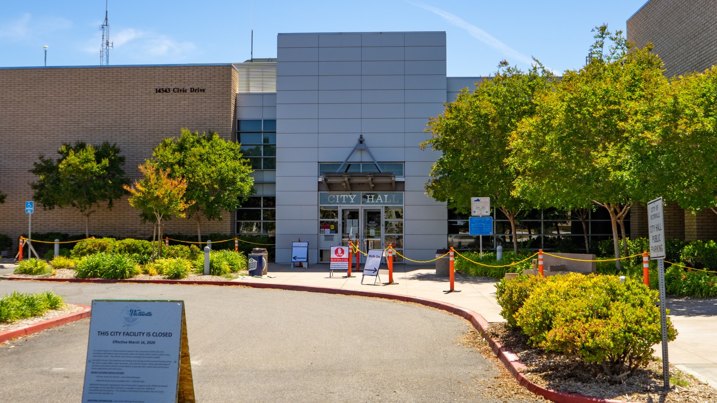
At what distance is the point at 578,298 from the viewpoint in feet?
29.1

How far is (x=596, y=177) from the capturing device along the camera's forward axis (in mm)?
19433

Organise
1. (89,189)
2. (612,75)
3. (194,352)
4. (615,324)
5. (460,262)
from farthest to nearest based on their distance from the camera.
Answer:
1. (89,189)
2. (460,262)
3. (612,75)
4. (194,352)
5. (615,324)

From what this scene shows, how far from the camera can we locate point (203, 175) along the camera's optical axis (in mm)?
29260

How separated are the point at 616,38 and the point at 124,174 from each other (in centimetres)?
2275

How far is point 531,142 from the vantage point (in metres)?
20.8

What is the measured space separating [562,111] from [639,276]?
5.28 m

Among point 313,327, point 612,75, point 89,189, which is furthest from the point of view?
point 89,189

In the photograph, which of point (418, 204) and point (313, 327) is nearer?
point (313, 327)

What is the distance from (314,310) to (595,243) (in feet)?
63.4

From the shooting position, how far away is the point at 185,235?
33.0 metres

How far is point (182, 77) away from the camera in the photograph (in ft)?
111

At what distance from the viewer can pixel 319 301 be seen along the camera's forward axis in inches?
704

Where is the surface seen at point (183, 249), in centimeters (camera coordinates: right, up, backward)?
(-691, -189, -2685)

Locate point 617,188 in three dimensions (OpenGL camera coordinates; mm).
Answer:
(7353, 387, -19503)

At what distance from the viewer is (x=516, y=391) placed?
8324mm

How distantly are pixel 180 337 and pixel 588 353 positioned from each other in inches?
180

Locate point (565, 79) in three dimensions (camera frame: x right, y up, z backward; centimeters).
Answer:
(683, 404, -2251)

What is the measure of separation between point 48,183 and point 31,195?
3673 millimetres

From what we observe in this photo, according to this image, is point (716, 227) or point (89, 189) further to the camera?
point (89, 189)

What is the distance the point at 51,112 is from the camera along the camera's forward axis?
34.3 m

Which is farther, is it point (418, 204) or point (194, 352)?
point (418, 204)

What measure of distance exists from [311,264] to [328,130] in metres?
6.30
